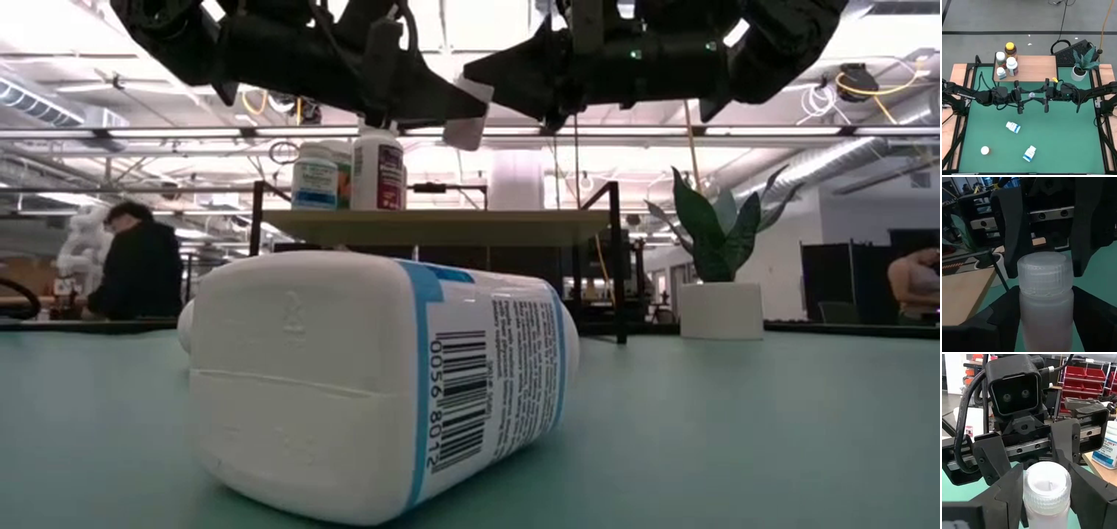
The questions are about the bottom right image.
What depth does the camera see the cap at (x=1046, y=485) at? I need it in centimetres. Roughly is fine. 10 centimetres
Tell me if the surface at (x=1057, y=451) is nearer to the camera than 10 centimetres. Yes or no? no
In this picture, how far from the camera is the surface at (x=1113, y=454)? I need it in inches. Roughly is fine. 11 inches
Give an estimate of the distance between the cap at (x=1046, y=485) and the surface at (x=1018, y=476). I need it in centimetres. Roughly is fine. 2 centimetres
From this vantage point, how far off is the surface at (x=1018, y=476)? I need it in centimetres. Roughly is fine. 8 centimetres
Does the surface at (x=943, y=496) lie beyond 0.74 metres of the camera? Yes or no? no
